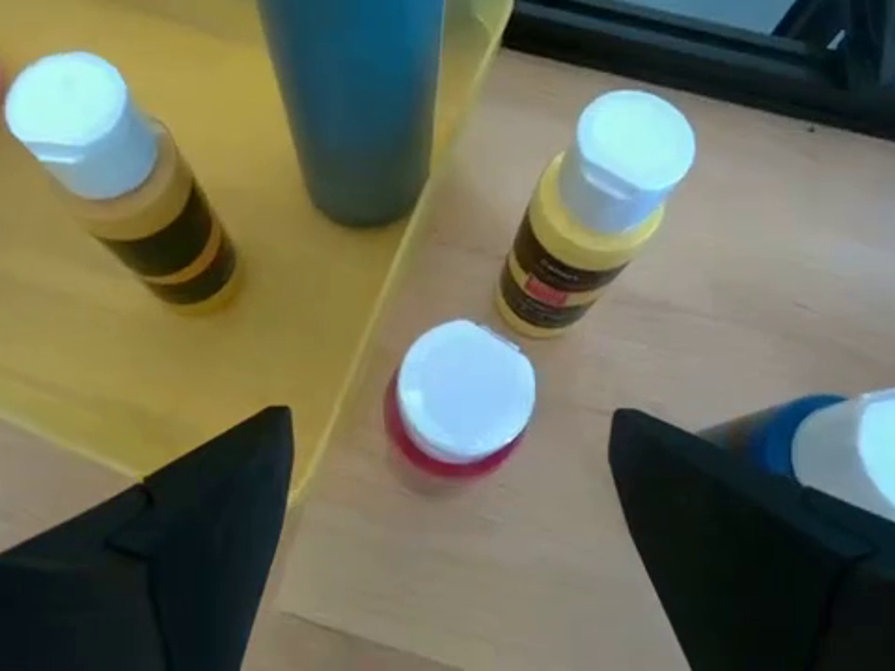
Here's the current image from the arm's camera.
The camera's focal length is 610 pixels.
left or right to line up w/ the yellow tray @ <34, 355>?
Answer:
Confirmed: left.
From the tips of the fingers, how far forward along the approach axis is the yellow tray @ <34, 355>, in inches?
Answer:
Approx. 4.2 in.
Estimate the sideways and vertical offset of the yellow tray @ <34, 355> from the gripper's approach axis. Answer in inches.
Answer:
Move the gripper 5.7 in to the left and 1.2 in down.
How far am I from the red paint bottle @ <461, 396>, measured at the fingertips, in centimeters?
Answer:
Distance is 1.1 cm.
